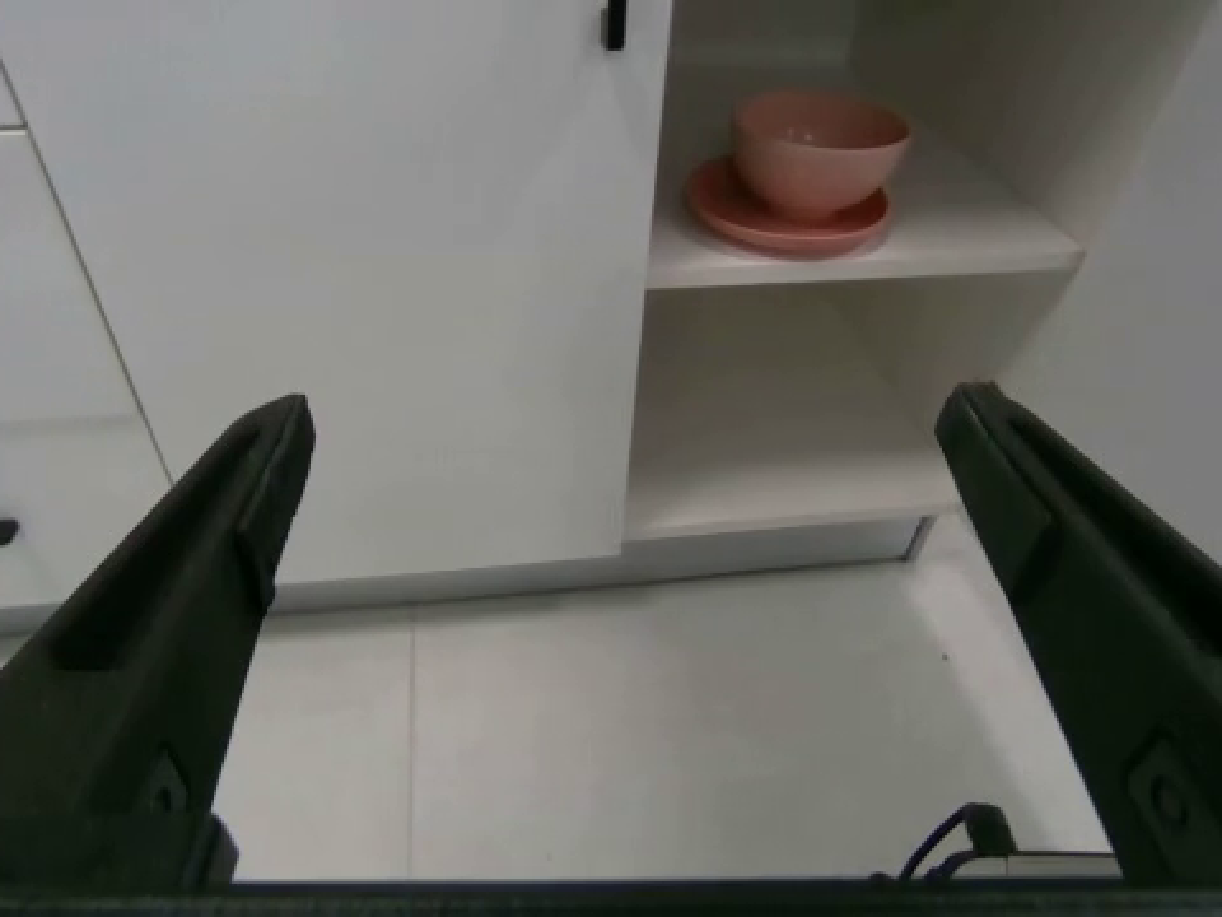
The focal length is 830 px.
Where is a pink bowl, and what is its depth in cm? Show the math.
Pixel: (793, 154)
Edge pixels: (734, 155), (902, 155)
Apparent span = 902 − 734 = 168 px
Actual span ≈ 13.1 cm
Depth = focal length × actual span ÷ apparent span = 830 × 13.1 ÷ 168 = 64.7 cm
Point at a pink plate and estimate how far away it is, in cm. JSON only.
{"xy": [724, 205], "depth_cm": 69.6}
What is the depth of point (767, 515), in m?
0.85
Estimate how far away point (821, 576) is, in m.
0.93
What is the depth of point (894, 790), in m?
0.76
